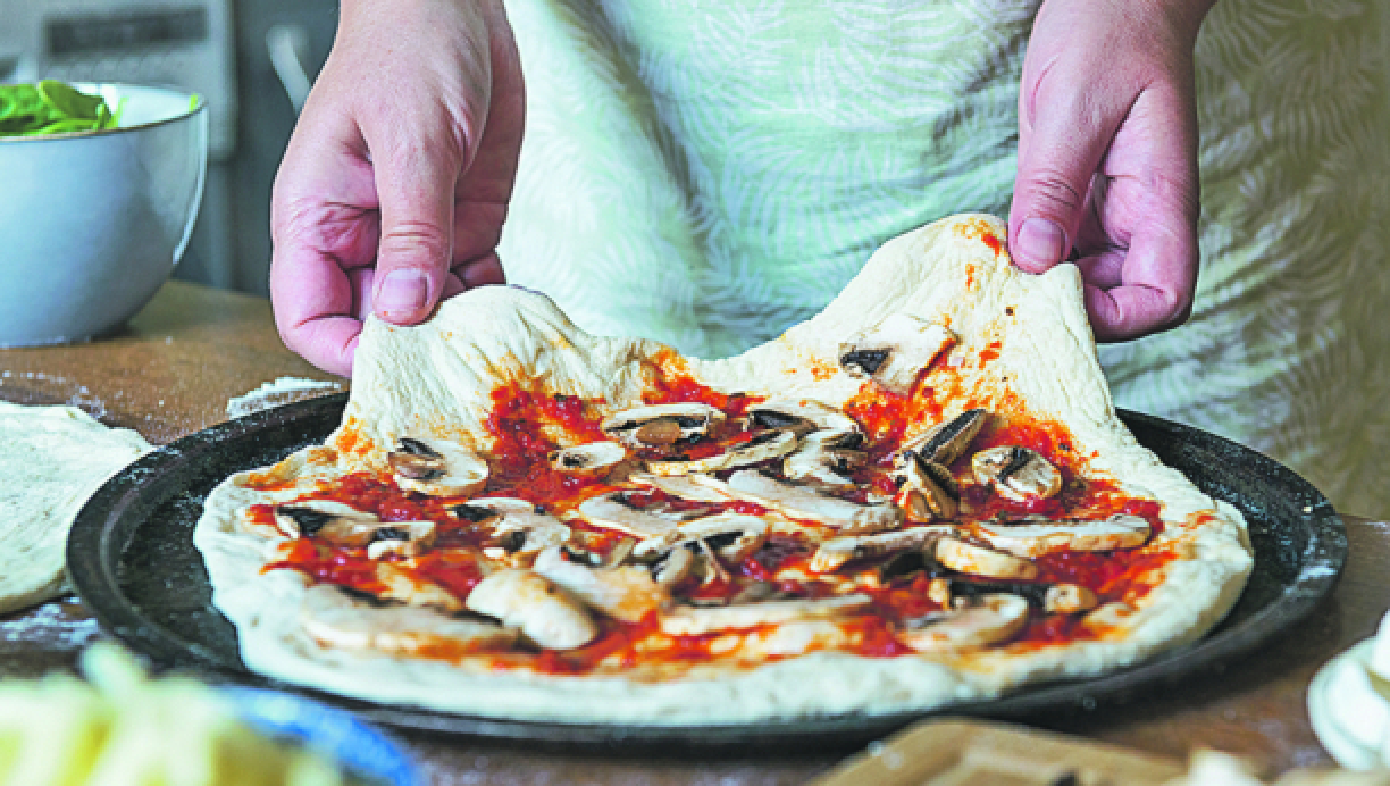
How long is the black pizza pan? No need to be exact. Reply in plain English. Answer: The estimate for the length of the black pizza pan is 34 centimeters.
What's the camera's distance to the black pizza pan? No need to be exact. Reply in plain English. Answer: The depth of the black pizza pan is 49 centimeters.
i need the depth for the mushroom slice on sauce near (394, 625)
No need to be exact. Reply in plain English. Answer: In this image, the depth of the mushroom slice on sauce near (394, 625) is roughly 47 centimeters.
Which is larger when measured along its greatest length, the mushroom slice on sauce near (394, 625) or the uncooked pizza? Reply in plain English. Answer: Taking the mushroom slice on sauce near (394, 625) and the uncooked pizza at their real sizes, the bigger is the uncooked pizza.
